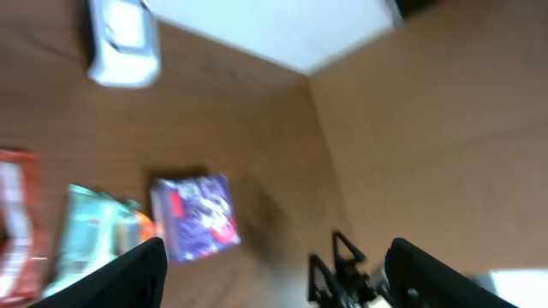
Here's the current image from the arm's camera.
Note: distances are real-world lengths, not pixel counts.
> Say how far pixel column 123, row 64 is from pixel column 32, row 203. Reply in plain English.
A string stretched from pixel column 123, row 64 to pixel column 32, row 203 would measure 214mm.
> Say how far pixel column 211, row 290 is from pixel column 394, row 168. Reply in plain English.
A string stretched from pixel column 211, row 290 to pixel column 394, row 168 would measure 740mm.
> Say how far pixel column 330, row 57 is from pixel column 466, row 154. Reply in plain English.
A string stretched from pixel column 330, row 57 to pixel column 466, row 154 would measure 563mm.
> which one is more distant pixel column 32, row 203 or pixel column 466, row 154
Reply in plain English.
Looking at pixel column 32, row 203 and pixel column 466, row 154, the one further back is pixel column 466, row 154.
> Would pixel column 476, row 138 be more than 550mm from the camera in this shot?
yes
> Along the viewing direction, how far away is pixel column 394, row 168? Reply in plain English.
The camera is separated from pixel column 394, row 168 by 968mm.
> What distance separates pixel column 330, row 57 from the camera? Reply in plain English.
In camera coordinates, pixel column 330, row 57 has a depth of 1042mm.
